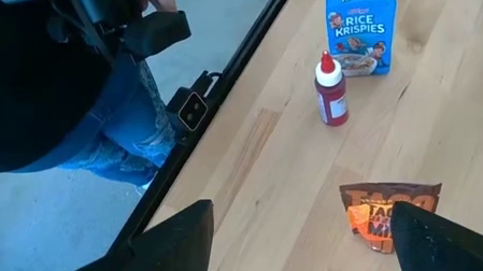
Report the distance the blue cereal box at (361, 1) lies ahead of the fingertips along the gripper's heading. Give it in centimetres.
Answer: 31cm.
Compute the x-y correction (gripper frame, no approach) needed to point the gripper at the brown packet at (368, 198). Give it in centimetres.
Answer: Go 7cm to the right and 8cm down.
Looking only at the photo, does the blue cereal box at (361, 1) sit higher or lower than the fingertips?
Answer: The blue cereal box at (361, 1) is higher in the photo.
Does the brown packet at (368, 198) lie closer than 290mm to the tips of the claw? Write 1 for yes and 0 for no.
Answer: 1
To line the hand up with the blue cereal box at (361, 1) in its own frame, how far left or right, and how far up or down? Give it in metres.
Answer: Shift 0.08m to the right and 0.08m up.
